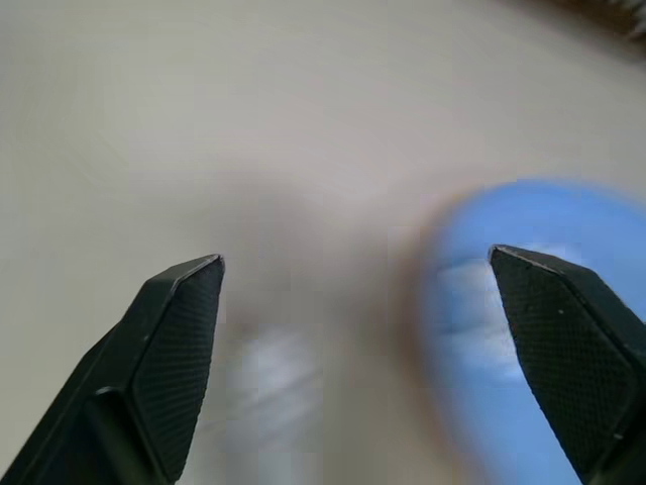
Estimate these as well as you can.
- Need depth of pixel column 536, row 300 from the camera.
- 3.2 inches
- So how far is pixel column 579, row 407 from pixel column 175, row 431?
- 2.7 inches
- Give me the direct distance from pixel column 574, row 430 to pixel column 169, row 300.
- 2.9 inches
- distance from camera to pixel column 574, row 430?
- 2.7 inches
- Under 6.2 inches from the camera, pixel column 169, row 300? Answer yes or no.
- yes
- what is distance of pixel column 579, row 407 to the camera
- 2.7 inches
